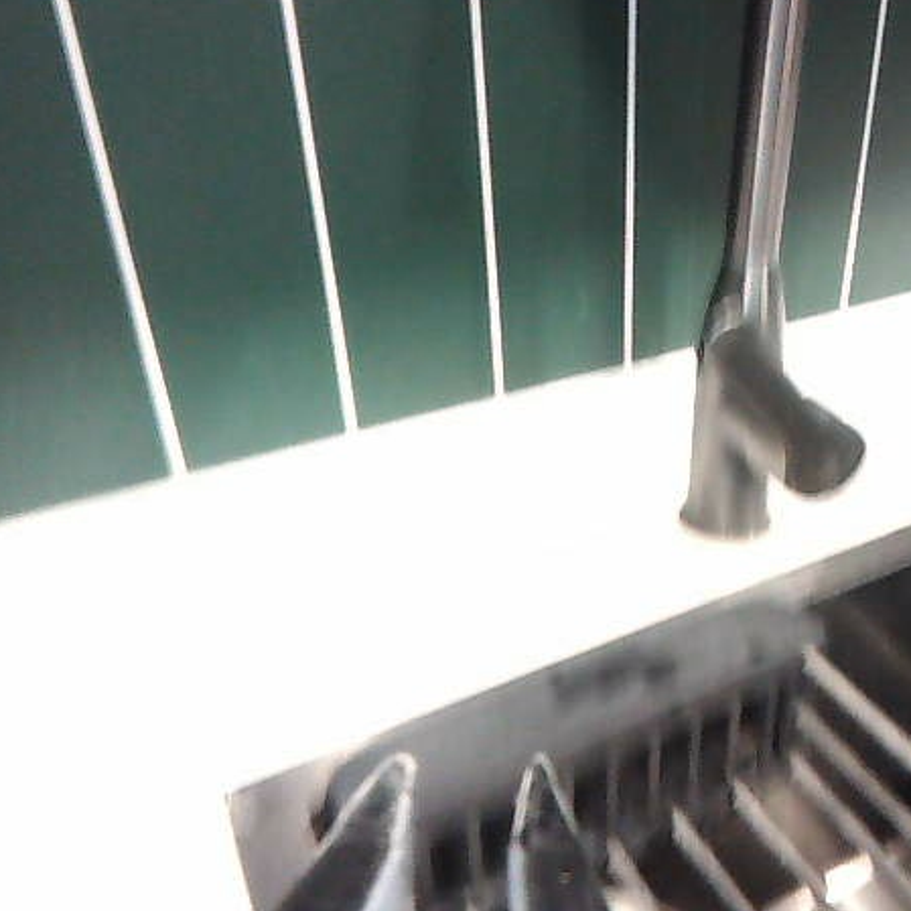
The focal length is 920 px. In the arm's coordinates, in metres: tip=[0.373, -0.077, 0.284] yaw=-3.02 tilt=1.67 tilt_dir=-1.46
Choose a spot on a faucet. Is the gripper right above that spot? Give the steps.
Faucet: at (759, 431)
Where the gripper would land: below the image
Offset right in the image ≈ 0.082 m
Offset up in the image ≈ 0.287 m
Image right, in the arm's axes = (cos(yaw), sin(yaw)) = (cos(-3.02), sin(-3.02)) = (-0.993, -0.121)
Image up, in the arm's axes = (-sin(yaw), cos(yaw)) = (0.121, -0.993)
Move = offset right × image right + offset up × image up = 0.082 × (-0.993, -0.121) + 0.287 × (0.121, -0.993) = (-0.047, -0.295) m
Target = tip + move = (0.373, -0.077) + (-0.047, -0.295) = (0.326, -0.372) m
Length of the move = √((-0.047)² + (-0.295)²) = 0.299 m
Lined up (within 0.02 m)? 0.299 ≥ 0.02, so no
